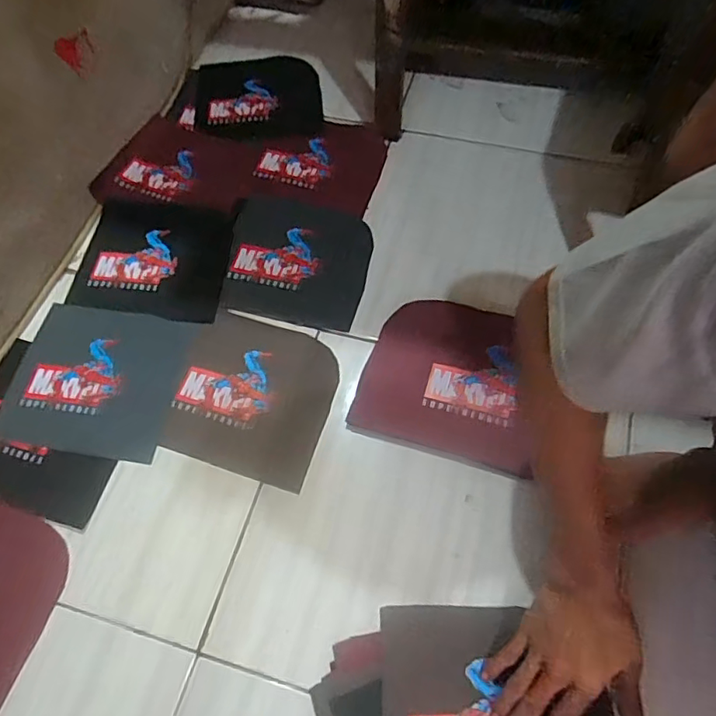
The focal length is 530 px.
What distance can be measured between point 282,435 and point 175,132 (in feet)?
1.907

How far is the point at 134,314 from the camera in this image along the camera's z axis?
0.734 m

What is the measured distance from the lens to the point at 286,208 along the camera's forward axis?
2.640ft

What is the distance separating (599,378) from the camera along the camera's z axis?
1.097 feet

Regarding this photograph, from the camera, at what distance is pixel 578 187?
0.842m

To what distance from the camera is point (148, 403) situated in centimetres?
67.1

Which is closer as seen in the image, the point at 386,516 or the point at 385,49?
the point at 386,516

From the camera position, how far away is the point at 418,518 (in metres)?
0.587

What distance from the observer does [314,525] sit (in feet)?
1.933

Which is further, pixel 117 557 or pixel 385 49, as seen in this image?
pixel 385 49

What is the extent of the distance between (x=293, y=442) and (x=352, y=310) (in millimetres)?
207

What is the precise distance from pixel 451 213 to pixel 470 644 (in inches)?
23.94

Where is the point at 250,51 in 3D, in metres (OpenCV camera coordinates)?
(-0.203, -0.577, 1.025)

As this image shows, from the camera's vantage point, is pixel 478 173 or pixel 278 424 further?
pixel 478 173

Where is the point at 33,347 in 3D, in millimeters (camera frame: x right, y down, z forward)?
(-442, -13, 719)

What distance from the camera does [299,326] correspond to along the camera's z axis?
71.6 centimetres

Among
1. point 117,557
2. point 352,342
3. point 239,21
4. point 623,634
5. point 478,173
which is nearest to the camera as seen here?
point 623,634

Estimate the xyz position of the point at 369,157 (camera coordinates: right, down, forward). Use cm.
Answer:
(1.8, -32.6, 87.8)

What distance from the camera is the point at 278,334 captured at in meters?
0.710

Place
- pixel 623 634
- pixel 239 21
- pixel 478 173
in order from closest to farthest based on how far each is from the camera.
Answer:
pixel 623 634 → pixel 478 173 → pixel 239 21

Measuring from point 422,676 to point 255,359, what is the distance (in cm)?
41.1

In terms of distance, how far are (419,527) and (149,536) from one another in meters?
0.301

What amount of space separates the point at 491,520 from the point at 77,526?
47.1 centimetres
